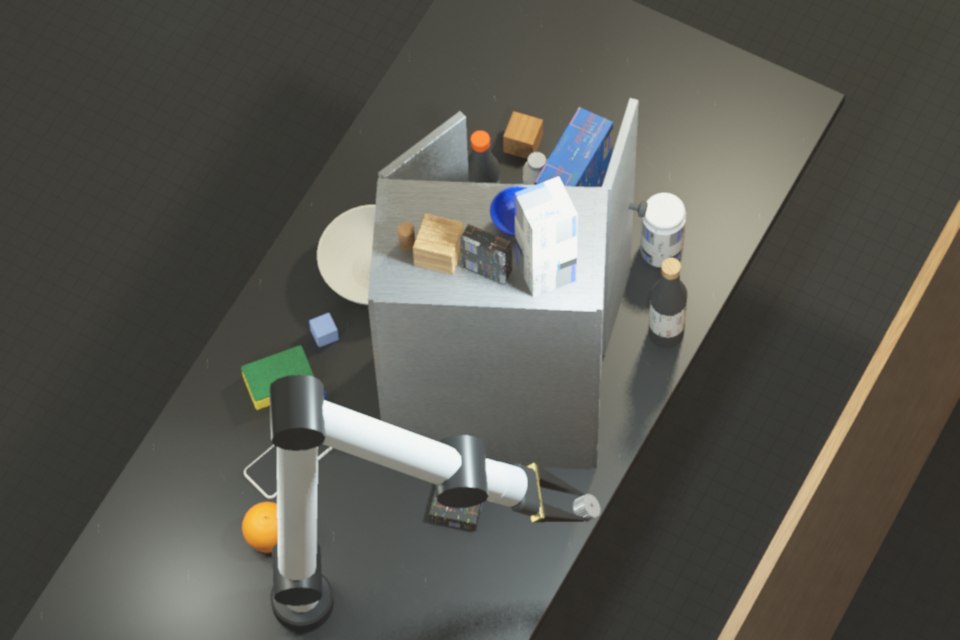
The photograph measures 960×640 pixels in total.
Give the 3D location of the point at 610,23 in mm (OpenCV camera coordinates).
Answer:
(230, -523, 5448)

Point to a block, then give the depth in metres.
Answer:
(522,135), 5.283 metres

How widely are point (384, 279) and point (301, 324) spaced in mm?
620

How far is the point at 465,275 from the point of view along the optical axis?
4.587 m

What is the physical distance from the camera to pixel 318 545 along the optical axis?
4.843 meters

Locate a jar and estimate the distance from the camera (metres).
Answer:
(663, 229), 5.103 metres

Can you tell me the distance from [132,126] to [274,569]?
1.688 m

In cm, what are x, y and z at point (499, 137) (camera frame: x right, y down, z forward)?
(3.4, -31.6, 534.4)

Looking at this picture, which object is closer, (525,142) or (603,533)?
(525,142)

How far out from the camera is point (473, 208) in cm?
464.0

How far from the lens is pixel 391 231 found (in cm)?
462.4

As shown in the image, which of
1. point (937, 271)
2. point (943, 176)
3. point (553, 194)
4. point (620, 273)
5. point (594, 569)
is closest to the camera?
point (553, 194)

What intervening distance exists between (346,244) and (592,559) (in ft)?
3.033

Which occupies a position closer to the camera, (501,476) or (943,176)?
(501,476)

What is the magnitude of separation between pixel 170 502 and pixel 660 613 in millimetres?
1133

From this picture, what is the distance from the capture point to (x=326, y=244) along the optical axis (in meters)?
5.201

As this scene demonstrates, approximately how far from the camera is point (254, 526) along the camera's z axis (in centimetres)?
493.7

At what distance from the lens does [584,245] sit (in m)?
4.606

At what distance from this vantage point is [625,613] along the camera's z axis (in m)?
5.753
